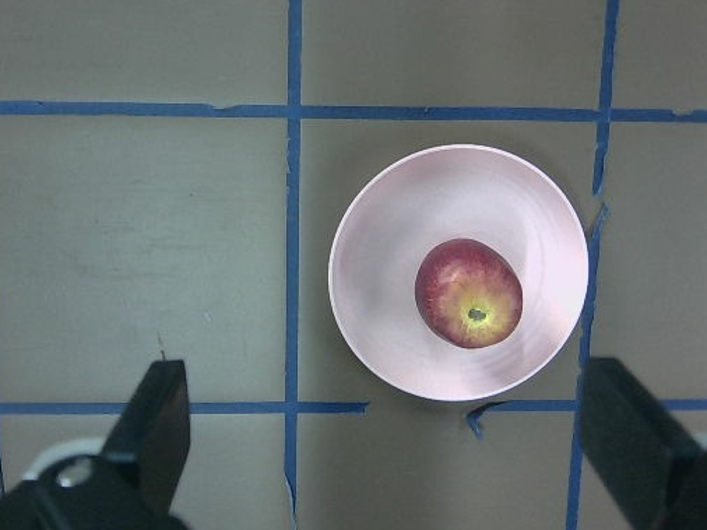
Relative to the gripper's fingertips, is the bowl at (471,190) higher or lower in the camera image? higher
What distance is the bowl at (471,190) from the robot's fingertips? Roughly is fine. roughly 356 millimetres
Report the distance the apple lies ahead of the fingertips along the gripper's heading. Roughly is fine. roughly 273 millimetres
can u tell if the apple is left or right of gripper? right
